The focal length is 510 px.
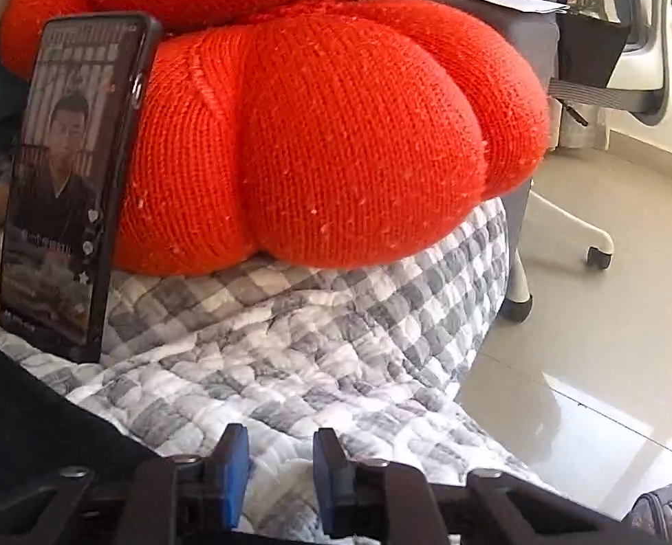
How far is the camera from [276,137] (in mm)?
211

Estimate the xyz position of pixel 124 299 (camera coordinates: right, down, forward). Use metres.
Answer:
(-0.110, 0.013, 0.251)

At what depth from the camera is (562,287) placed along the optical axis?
0.973 metres

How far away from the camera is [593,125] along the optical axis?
1.555m

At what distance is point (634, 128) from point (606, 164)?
225mm

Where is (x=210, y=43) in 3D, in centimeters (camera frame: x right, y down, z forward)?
(-6.3, -12.1, 24.3)

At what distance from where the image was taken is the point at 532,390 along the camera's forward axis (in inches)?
29.32

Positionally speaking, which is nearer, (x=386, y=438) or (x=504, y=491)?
(x=504, y=491)

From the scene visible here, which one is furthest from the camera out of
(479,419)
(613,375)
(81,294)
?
(613,375)

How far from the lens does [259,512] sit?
5.64 inches

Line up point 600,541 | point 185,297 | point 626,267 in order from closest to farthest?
1. point 600,541
2. point 185,297
3. point 626,267

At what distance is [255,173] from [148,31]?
78 millimetres

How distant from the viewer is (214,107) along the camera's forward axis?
21.4cm

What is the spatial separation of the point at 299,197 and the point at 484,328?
245 millimetres

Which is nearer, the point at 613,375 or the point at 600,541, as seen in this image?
the point at 600,541

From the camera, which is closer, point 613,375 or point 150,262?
point 150,262

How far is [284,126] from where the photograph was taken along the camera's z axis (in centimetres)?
21.0

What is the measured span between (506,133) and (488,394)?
1.823 ft

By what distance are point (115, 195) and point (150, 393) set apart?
85mm

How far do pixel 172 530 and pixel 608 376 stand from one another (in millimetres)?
872

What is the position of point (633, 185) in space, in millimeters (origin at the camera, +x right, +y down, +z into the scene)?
(971, -295, 1446)

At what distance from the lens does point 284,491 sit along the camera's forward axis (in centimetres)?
15.0

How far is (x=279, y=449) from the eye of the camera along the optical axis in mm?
165
